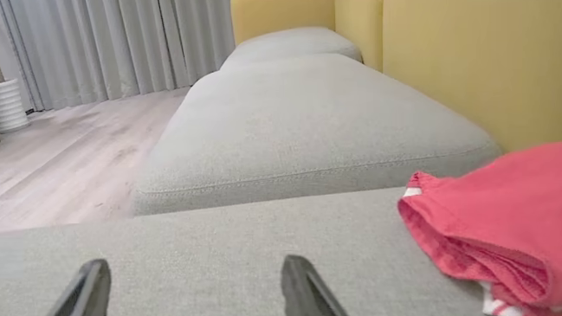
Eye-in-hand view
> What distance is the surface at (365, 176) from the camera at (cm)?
About 61.5 centimetres.
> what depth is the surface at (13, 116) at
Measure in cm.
It's roughly 299.5 centimetres from the lens.
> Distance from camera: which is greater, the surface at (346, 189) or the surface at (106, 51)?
The surface at (106, 51), by depth.
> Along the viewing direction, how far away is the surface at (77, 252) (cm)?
Depth: 35.4 centimetres.
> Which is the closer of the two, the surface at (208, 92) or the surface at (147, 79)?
The surface at (208, 92) is in front.
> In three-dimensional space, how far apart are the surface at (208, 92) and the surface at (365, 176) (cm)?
Estimated: 64.4 centimetres.
